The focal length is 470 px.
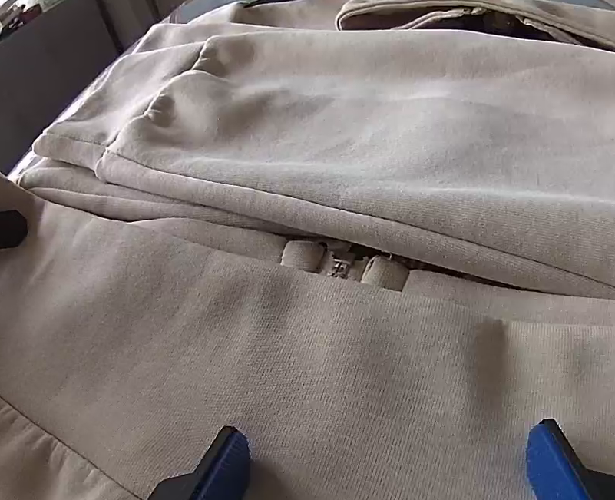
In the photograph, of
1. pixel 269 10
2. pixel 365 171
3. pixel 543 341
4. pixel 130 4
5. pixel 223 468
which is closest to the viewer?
pixel 223 468

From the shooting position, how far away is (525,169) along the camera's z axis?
0.169 m

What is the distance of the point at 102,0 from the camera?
4.182ft

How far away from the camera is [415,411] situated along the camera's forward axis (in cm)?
11.7

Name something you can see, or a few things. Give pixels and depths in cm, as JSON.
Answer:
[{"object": "large beige zip-up jacket", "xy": [428, 152], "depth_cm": 18.4}]

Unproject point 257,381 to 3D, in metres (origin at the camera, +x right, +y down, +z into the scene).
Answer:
(-0.015, 0.037, 0.133)

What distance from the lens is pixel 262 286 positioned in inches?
6.06

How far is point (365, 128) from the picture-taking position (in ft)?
0.690

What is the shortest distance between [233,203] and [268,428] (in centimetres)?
8.8

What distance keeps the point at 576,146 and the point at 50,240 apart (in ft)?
0.784

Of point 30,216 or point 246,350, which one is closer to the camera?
point 246,350

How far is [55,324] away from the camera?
0.170 m

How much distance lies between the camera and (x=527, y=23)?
0.219m

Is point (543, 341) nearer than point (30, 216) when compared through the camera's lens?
Yes

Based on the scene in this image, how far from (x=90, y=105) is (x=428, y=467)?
0.917ft

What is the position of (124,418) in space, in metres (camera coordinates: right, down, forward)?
(-0.059, 0.050, 0.134)

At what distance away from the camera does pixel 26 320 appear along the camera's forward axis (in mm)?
177

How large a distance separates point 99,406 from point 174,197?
0.091 m
